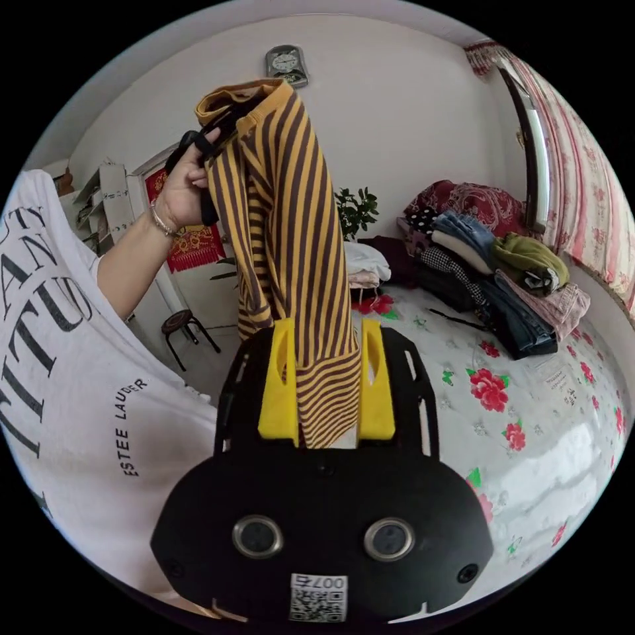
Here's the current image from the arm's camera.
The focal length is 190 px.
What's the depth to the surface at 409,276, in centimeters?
That's 108.5 cm.
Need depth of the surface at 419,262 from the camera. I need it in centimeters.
Around 108.1 cm.
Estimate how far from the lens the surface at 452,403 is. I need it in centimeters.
51.5 cm from the camera.
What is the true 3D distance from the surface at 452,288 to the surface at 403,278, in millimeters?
Approximately 315 mm.
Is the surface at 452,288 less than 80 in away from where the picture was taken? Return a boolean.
True
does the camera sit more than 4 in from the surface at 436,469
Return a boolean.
False
